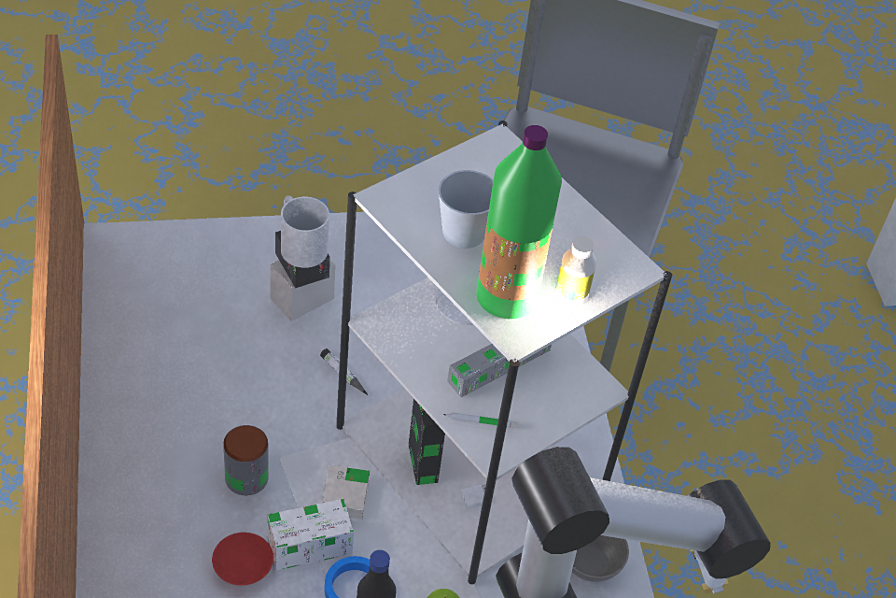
Quick one: depth of the can near (245, 460)? Use meters.
Its depth is about 2.44 m.
Judging from the image, how far is the box near (310, 533) from the surface at (835, 183)? Use meters.
It comes to 2.31 m.
Could you check if the cup near (465, 206) is closer to the camera than 4 m? True or false?
True.
Is the surface at (12, 302) nearer to the camera than the box near (310, 533), or the other way round?
Looks like the box near (310, 533).
